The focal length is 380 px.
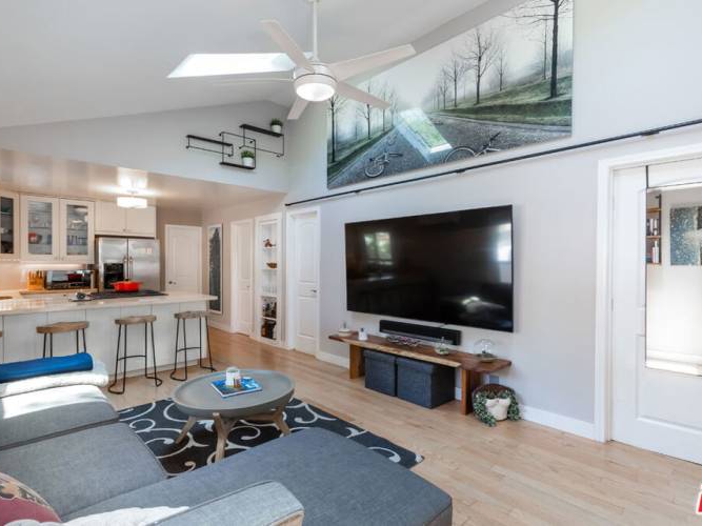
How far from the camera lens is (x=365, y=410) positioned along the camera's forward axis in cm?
351

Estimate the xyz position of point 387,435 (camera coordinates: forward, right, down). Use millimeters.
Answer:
(3025, 287, 1359)

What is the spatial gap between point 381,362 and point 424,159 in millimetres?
2180

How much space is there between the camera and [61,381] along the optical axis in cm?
250

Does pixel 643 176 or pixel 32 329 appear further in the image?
pixel 32 329

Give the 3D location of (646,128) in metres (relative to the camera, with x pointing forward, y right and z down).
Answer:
(2.78, 2.10, -0.95)

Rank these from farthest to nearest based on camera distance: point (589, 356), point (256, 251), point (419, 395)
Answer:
1. point (256, 251)
2. point (419, 395)
3. point (589, 356)

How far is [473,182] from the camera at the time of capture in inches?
147

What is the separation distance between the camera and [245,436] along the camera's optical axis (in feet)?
9.54

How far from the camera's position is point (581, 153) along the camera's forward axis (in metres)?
3.07

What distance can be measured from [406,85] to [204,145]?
2584 mm

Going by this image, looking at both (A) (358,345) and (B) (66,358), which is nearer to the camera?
(B) (66,358)

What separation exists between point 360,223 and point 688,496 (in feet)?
11.3

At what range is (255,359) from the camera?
17.2ft

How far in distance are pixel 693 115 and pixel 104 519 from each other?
12.2 feet

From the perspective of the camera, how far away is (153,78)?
3146mm

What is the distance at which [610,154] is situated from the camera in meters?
2.94

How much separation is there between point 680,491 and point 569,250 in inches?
66.1

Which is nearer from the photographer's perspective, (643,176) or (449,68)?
(643,176)

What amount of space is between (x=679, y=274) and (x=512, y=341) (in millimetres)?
1280

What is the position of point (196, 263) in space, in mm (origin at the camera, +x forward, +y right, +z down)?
(7820, -3219, 10)

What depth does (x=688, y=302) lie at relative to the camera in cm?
278

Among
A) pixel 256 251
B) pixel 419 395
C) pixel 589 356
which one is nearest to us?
pixel 589 356
